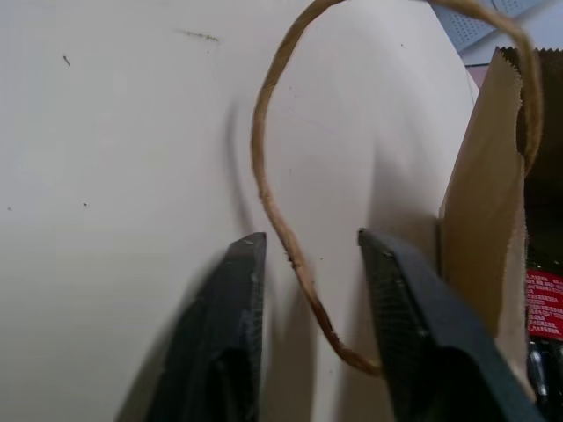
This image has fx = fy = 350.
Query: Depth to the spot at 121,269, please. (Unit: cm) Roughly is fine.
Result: 8 cm.
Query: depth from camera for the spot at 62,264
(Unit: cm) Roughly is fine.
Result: 7 cm.
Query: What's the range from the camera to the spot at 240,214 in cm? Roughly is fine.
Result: 11 cm.
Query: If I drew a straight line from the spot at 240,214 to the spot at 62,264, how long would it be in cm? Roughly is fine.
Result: 5 cm.
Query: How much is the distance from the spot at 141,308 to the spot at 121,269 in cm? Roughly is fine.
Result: 1 cm.
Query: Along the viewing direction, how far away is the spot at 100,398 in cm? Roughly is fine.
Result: 7 cm.
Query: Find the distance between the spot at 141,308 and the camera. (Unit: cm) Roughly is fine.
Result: 8 cm.
